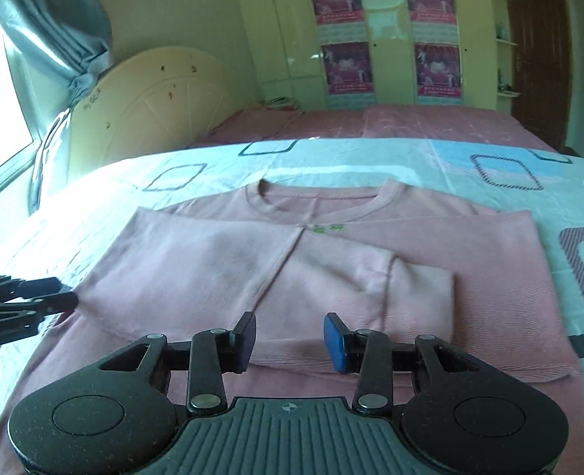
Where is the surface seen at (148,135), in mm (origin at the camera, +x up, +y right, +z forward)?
(491, -678, 1161)

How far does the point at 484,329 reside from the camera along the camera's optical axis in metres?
0.160

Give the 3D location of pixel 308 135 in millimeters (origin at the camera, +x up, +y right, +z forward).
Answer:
(537, 89, 1423)

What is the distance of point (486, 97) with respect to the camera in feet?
5.795

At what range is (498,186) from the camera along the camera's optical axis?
0.306m

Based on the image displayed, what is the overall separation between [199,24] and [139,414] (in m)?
2.071

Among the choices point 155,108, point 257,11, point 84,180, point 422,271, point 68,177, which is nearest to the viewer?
point 422,271

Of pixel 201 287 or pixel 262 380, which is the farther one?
pixel 201 287

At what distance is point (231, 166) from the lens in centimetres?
48.3

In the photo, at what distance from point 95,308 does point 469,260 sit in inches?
14.62

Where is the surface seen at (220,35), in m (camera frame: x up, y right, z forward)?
(1.478, -0.511, 1.643)

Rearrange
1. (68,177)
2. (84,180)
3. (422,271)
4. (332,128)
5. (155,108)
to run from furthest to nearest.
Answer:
(332,128) > (155,108) > (68,177) > (84,180) > (422,271)

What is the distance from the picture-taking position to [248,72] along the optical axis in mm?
2064

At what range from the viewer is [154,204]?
42.0cm

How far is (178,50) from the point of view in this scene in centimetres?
124.4

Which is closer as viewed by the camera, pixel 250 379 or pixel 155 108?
pixel 250 379

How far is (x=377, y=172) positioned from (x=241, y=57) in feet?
7.026

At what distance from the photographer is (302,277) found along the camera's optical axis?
0.239 metres

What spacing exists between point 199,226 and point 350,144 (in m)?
0.295

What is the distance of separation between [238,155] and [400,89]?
205.1cm

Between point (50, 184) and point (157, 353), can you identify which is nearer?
point (157, 353)

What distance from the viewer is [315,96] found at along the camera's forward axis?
87.36 inches

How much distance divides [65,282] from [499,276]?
497mm
